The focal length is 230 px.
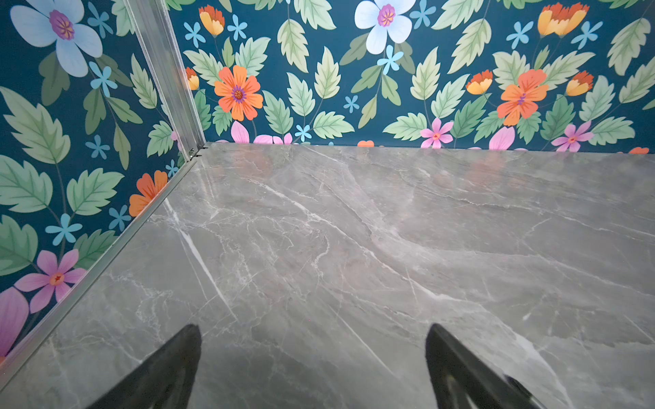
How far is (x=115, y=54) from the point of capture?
31.4 centimetres

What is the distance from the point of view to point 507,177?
34.7 centimetres

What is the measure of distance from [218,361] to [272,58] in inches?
15.61

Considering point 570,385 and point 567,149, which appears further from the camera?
point 567,149

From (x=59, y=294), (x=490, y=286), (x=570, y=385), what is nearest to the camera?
(x=570, y=385)

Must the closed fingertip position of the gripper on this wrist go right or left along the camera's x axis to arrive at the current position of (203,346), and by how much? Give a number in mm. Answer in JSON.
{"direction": "left", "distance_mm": 84}

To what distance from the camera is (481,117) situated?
0.412 metres

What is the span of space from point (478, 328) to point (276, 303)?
16.4 centimetres

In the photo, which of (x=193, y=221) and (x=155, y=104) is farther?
(x=155, y=104)

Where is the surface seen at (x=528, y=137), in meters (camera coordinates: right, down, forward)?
(0.398, -0.119, 0.426)

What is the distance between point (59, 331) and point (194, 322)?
0.107 metres

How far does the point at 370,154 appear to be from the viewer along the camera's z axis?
0.398 meters

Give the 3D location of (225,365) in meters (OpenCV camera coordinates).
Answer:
(-0.065, 0.107, 0.163)

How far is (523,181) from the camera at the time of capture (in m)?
0.341

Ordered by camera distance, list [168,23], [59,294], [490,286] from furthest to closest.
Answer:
1. [168,23]
2. [59,294]
3. [490,286]

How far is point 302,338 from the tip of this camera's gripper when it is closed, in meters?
0.094

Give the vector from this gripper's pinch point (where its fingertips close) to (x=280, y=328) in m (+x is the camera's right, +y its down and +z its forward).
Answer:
(-0.027, 0.040, 0.088)

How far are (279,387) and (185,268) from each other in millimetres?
140

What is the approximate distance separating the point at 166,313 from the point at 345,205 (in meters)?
0.211

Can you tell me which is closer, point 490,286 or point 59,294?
point 490,286

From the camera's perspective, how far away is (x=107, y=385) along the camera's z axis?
155 millimetres

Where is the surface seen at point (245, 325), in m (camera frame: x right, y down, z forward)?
(-0.057, 0.090, 0.183)

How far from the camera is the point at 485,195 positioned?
0.311 meters

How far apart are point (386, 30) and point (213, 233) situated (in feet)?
1.221

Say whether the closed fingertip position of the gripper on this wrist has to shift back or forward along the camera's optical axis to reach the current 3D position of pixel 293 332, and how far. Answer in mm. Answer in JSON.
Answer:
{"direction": "forward", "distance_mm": 85}

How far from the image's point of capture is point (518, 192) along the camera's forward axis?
317mm

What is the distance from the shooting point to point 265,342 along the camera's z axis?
174 millimetres
